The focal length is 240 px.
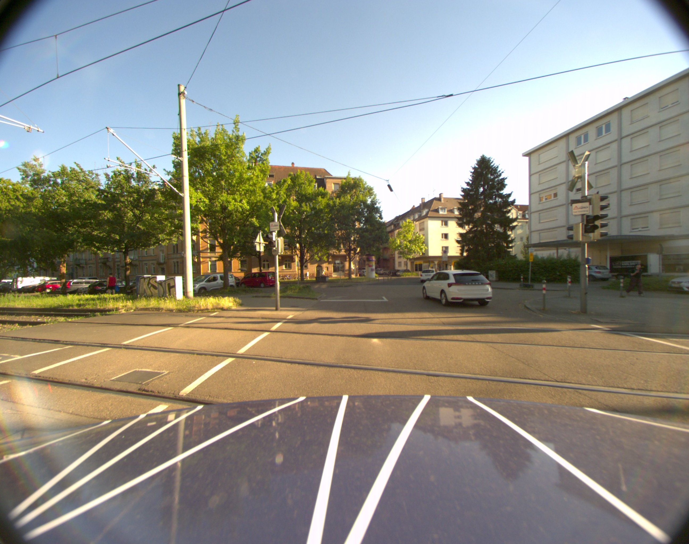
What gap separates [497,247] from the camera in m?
27.2

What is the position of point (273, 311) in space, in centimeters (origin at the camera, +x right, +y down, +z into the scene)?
(-299, 153, 992)

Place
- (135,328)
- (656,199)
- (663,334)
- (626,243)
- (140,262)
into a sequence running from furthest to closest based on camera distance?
(140,262) → (626,243) → (656,199) → (135,328) → (663,334)

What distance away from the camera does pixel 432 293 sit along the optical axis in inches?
438

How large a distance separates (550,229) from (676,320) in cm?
3507

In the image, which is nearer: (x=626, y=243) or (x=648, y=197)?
(x=648, y=197)

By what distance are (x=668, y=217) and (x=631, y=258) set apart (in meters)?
5.65

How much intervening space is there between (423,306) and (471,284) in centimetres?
252

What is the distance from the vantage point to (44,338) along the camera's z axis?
6664 mm

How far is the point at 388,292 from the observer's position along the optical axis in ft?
58.4

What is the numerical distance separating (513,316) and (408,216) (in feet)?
183

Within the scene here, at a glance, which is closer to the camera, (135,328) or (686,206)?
(135,328)

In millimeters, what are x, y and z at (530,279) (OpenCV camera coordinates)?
(17442, 406, 22894)

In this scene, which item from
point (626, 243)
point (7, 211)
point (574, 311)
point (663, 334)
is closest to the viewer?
point (663, 334)

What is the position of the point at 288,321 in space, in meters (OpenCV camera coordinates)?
(-1.90, 1.55, 8.00)

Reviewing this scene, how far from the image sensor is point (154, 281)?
40.3ft

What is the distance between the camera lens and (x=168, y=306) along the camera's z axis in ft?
35.0

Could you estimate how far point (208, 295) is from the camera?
1709 centimetres

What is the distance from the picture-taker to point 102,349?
560 centimetres

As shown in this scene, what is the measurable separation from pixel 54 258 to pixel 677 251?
57142 millimetres

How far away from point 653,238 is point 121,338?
39425 millimetres

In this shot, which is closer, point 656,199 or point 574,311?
point 574,311

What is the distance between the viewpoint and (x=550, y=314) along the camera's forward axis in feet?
26.6
